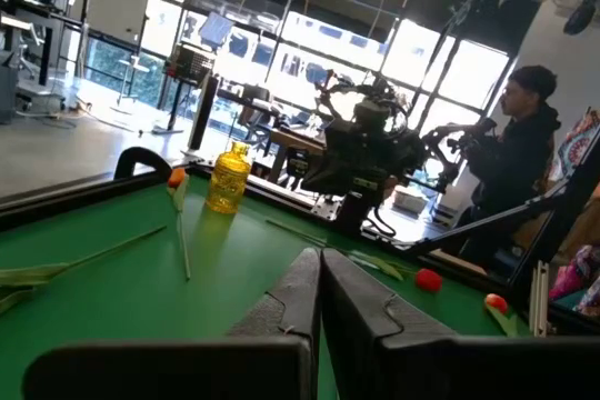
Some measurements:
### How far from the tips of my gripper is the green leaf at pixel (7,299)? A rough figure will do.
12 inches in a straight line.

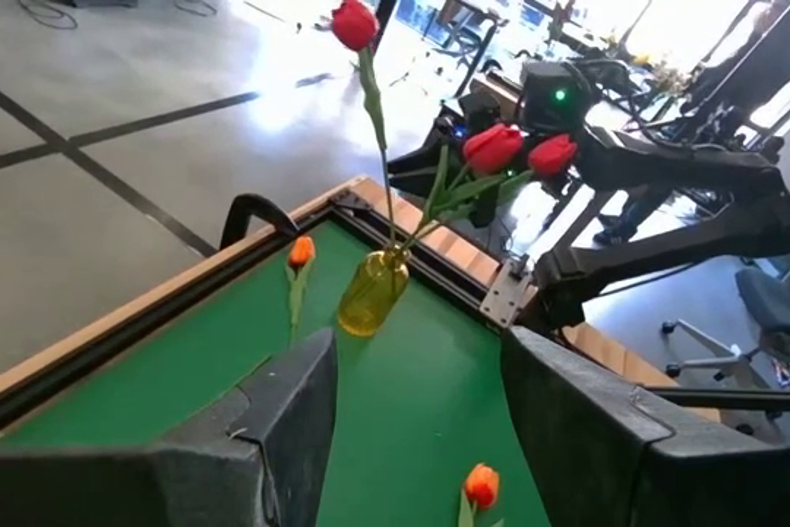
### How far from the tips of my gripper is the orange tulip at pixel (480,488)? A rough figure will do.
17 inches in a straight line.

